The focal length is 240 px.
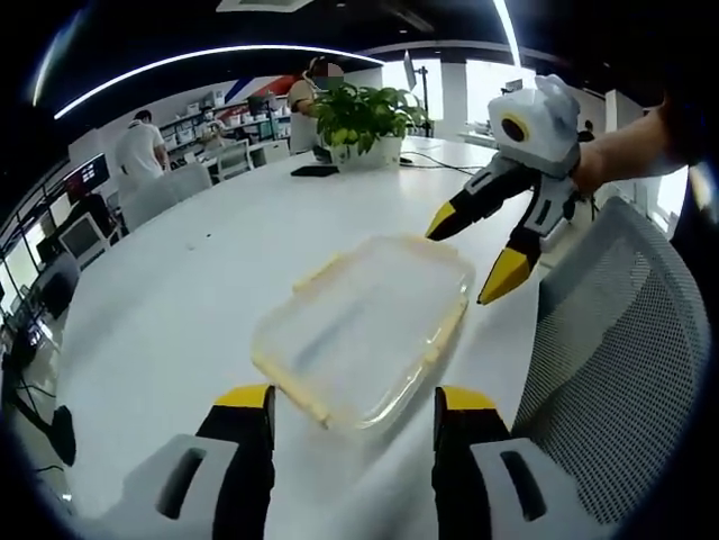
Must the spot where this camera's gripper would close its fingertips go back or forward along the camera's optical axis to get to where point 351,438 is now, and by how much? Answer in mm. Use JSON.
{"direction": "forward", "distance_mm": 25}

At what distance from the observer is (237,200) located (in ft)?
2.024

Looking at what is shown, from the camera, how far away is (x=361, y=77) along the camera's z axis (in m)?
4.747

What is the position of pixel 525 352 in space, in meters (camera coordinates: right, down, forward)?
(0.170, 0.074, 0.186)

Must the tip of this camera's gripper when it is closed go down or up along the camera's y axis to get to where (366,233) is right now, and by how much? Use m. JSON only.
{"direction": "up", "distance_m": 0.123}

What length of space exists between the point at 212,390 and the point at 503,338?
292mm

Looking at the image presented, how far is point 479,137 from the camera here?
2.560 m

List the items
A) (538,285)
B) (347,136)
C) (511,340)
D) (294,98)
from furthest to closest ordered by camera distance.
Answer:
(294,98) → (347,136) → (538,285) → (511,340)

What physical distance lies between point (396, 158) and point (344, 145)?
0.606ft

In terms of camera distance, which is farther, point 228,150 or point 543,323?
point 228,150

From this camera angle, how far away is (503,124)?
0.132 m

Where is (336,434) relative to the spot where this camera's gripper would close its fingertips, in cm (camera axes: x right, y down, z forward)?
(-1.2, 6.8, 2.7)

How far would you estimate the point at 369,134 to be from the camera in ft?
2.123

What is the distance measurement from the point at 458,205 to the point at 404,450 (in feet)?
0.710

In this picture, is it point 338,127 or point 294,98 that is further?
point 294,98

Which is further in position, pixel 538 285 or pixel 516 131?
pixel 538 285

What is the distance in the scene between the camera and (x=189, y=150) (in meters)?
3.812

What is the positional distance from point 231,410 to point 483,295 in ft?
0.555

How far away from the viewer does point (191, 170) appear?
2.721 ft

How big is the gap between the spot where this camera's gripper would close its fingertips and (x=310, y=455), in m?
0.087

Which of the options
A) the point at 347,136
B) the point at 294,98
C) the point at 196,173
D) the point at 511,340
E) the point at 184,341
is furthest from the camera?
the point at 294,98

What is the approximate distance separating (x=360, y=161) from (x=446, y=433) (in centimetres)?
81.2

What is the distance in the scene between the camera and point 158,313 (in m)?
0.263

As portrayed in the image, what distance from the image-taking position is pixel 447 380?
7.05 inches

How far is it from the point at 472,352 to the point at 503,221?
1.107 ft

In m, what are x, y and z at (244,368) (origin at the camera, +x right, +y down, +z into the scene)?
(-0.107, 0.086, 0.200)

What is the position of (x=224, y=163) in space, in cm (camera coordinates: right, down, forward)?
(-169.9, -148.1, 247.4)
